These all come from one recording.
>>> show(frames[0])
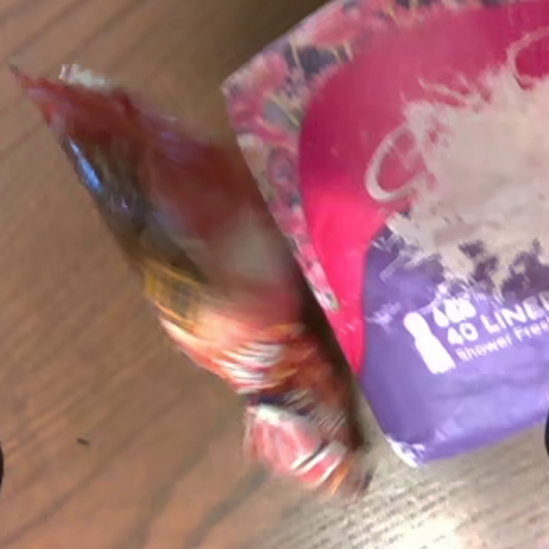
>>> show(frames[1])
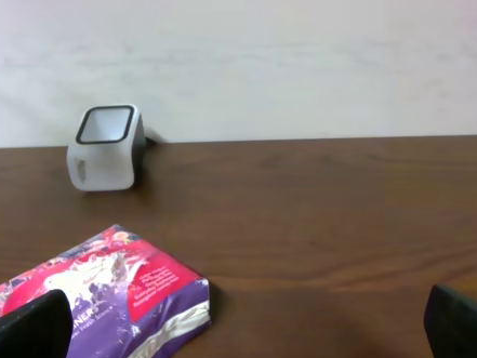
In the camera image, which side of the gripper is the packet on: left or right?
left

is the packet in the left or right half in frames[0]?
right

